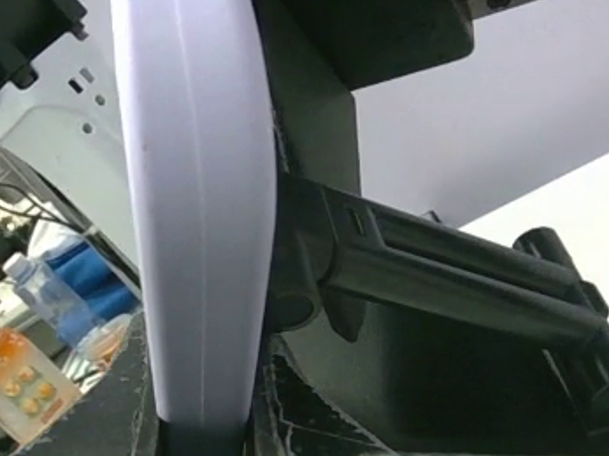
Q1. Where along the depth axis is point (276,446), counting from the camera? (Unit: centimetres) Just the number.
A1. 8.4

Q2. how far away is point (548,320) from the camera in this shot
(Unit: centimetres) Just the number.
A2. 17.1

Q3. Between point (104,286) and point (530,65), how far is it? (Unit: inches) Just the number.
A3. 23.9

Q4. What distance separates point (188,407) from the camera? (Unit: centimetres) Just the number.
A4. 9.4

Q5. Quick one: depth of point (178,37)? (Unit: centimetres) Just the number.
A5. 7.5

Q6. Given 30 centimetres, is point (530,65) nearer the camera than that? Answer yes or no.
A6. No.

